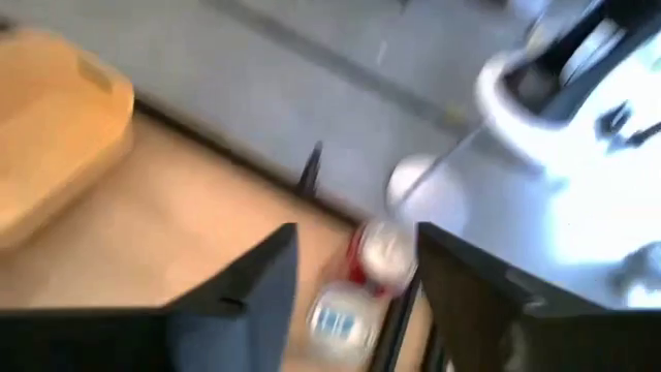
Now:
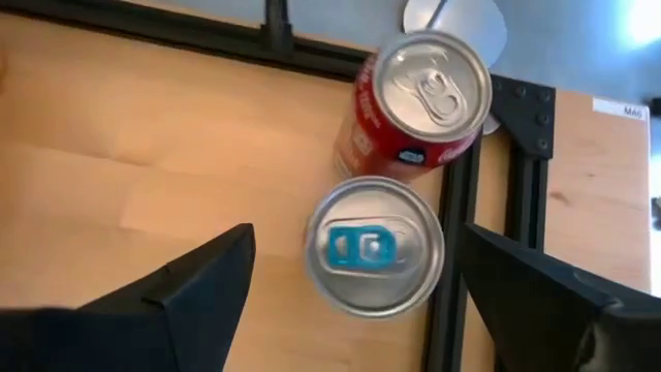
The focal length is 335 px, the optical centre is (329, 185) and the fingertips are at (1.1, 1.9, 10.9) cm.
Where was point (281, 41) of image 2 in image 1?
[307, 195]
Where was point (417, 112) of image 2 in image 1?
[379, 261]
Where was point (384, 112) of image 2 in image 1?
[363, 256]
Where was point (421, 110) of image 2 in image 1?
[381, 261]
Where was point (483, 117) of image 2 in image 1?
[411, 276]
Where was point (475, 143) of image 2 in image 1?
[412, 292]
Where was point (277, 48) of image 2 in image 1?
[304, 197]
